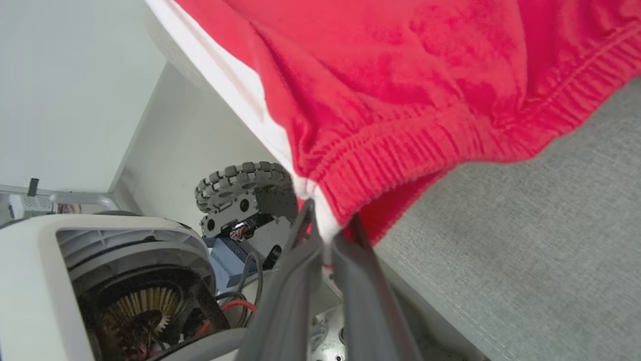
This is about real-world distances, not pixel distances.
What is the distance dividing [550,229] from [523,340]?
6.3cm

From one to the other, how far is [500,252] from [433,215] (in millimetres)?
40

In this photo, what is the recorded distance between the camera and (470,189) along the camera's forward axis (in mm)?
173

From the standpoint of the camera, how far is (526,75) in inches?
5.56

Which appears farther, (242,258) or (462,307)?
(242,258)

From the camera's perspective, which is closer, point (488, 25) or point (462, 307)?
point (488, 25)

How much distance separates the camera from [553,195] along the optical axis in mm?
151

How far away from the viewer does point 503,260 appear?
0.540 ft

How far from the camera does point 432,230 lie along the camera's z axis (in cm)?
18.6

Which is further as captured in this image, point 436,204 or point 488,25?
point 436,204

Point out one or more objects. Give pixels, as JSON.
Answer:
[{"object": "gathered waistband", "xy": [413, 143]}]

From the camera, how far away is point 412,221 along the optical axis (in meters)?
0.193

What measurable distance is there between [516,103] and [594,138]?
44mm

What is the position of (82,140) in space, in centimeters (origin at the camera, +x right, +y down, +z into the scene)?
(-70.9, -11.8, 86.6)

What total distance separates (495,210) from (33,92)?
1.051 metres

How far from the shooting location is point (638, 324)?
0.132 meters

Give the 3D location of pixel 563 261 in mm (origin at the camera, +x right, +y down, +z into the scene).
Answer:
(122, 40, 149)

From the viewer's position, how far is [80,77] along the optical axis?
77.4cm
